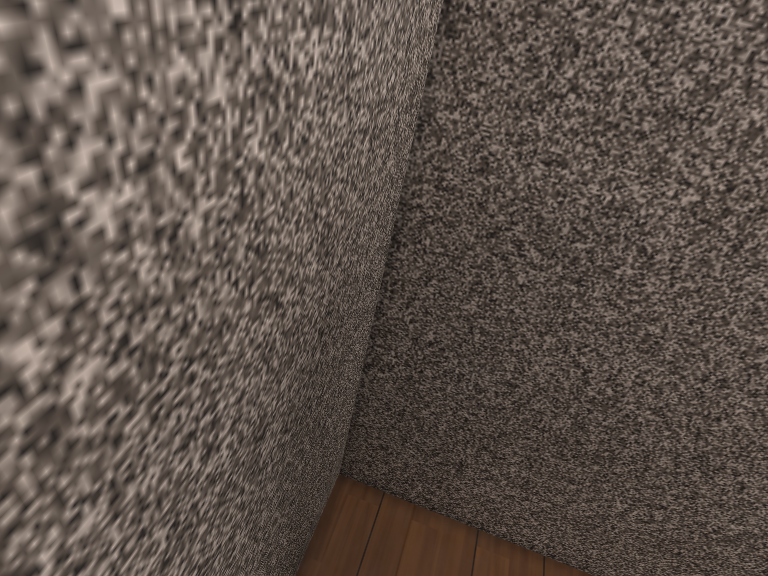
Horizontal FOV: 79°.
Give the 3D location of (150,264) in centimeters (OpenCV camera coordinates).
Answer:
(-11.2, -1.1, 22.4)

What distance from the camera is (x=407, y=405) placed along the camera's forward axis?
3.877 feet

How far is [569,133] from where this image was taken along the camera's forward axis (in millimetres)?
718

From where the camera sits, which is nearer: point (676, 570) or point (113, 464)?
point (113, 464)

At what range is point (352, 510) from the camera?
1.378 meters

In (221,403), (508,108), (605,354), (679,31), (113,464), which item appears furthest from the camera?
(605,354)

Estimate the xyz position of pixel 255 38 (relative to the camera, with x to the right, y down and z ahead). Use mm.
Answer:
(-68, -132, 248)

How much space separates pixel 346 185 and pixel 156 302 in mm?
297

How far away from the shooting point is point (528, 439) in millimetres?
1120

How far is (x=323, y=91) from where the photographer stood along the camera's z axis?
0.358 m

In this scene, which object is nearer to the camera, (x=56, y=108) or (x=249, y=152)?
(x=56, y=108)

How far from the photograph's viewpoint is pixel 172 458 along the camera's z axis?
0.314 metres

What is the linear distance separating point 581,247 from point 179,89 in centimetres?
74.7

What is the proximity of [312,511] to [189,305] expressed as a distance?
100.6cm

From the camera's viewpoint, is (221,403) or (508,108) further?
(508,108)

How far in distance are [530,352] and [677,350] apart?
26.3cm

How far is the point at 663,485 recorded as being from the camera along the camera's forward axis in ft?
3.517

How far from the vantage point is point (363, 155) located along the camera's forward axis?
528 mm

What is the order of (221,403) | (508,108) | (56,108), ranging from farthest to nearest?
(508,108) > (221,403) > (56,108)

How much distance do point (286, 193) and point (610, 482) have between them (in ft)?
3.669

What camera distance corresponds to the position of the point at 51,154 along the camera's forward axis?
155 millimetres

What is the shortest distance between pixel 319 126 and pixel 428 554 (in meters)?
1.304

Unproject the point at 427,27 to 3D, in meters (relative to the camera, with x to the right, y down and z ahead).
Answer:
(0.058, -0.350, 0.628)
